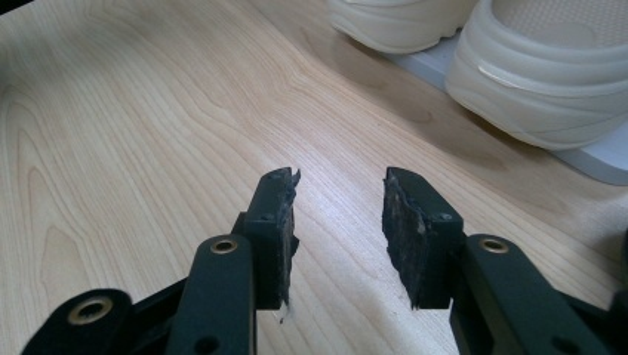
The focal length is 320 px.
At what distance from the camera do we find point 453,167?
18.0 centimetres

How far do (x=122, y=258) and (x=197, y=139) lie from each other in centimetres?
8.5

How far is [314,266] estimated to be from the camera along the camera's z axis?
0.161 metres

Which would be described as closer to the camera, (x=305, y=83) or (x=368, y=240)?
(x=368, y=240)

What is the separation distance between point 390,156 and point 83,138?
0.713ft

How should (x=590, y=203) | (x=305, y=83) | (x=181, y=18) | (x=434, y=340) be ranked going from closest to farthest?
(x=434, y=340), (x=590, y=203), (x=305, y=83), (x=181, y=18)

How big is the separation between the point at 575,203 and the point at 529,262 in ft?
0.429

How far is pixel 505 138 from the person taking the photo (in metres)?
0.186

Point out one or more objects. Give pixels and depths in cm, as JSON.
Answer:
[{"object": "shoes", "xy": [547, 82], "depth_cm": 13.2}]

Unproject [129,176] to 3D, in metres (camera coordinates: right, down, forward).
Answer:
(-0.119, 0.000, 0.208)

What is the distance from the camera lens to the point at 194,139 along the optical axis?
0.714 feet

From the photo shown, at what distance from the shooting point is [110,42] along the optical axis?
29.7cm

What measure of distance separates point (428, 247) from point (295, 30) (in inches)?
9.51

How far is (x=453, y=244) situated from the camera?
0.243ft

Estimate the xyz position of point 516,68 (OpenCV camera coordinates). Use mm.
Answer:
(86, -46, 136)

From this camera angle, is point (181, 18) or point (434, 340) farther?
point (181, 18)

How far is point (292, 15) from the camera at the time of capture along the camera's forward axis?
0.920 feet

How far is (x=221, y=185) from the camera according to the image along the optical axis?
195mm
